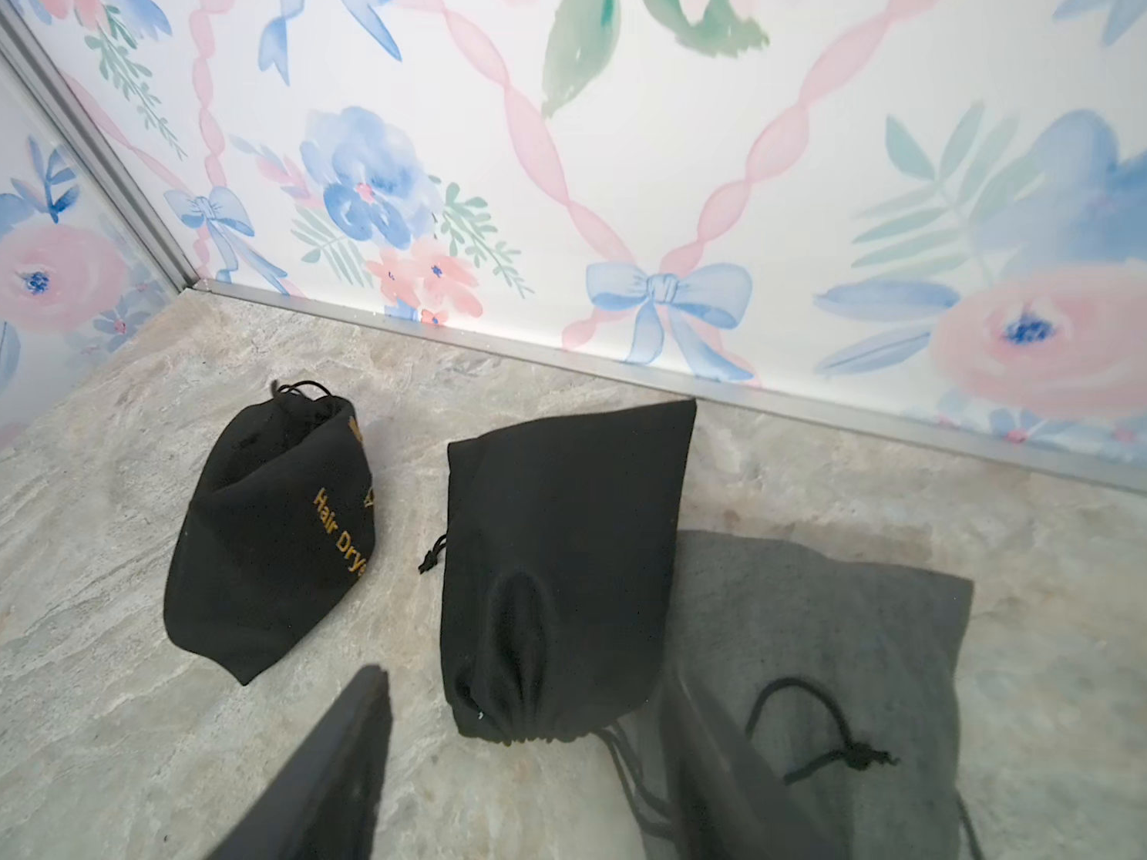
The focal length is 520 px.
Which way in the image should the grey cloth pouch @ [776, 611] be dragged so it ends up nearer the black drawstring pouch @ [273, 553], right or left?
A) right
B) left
B)
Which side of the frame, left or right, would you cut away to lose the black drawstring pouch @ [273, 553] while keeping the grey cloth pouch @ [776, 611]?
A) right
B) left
B)
